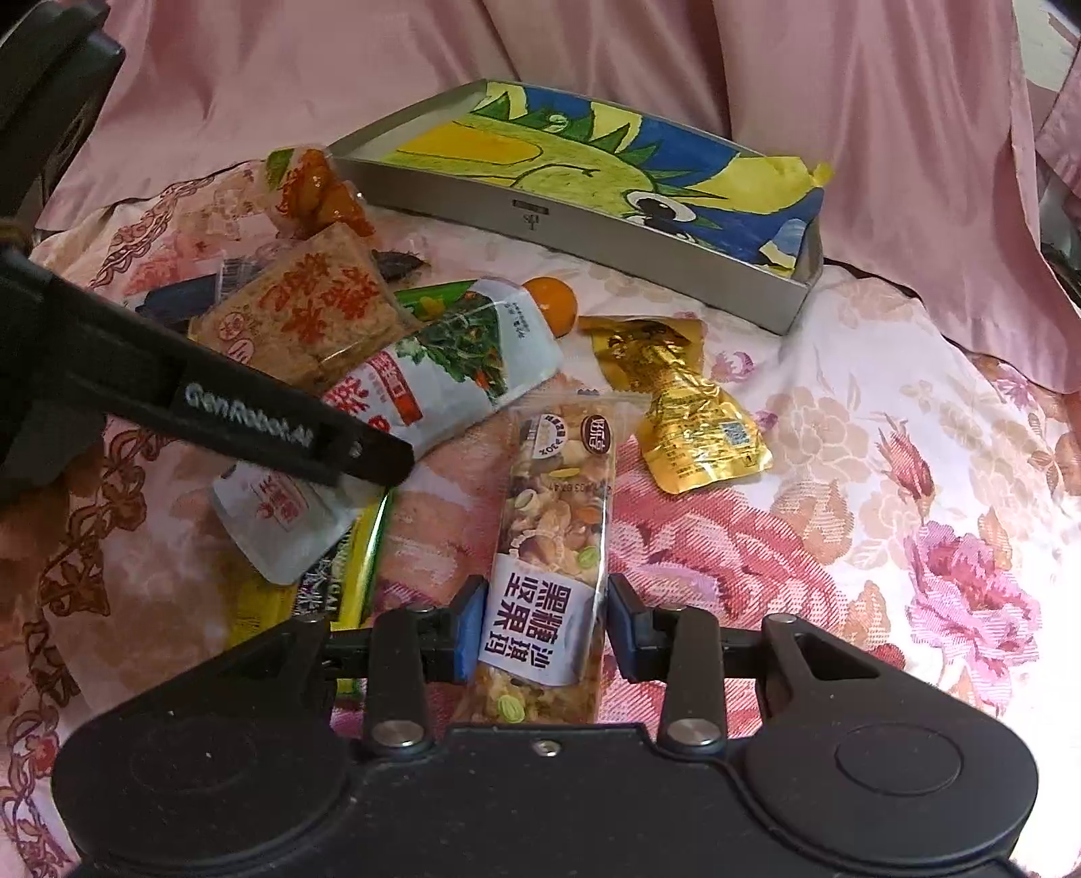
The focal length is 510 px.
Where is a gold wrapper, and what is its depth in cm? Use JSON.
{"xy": [683, 406], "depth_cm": 22.4}
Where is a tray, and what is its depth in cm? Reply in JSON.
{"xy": [582, 234], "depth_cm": 27.4}
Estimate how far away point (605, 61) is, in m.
0.389
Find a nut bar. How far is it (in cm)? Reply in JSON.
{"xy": [558, 541], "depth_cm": 13.4}
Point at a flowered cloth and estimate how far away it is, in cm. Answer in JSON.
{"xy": [879, 514], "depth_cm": 20.3}
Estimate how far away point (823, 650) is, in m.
0.076
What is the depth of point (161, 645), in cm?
14.7
